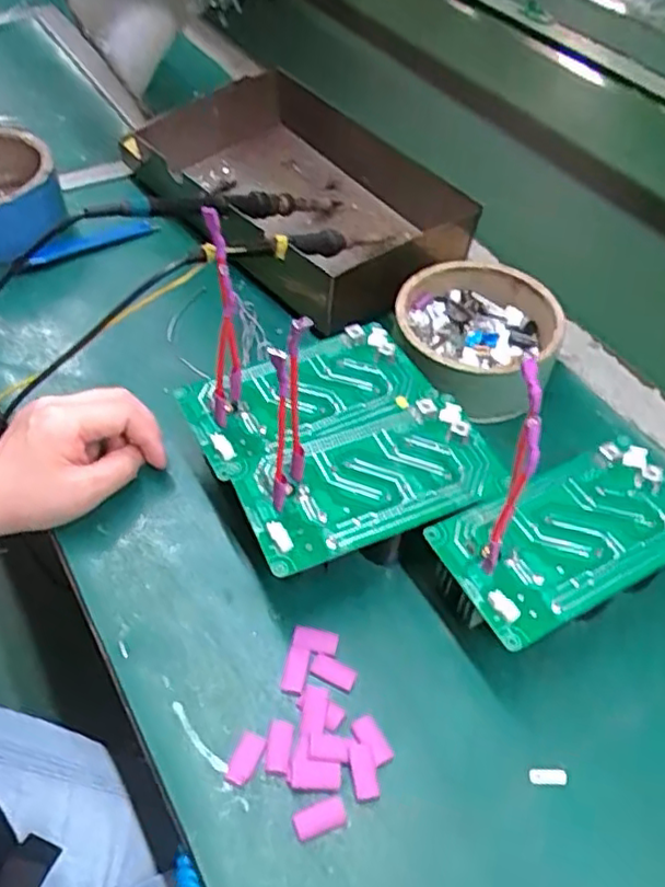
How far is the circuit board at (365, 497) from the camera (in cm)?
41.2
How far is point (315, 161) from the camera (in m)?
0.607
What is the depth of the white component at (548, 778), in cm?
36.0
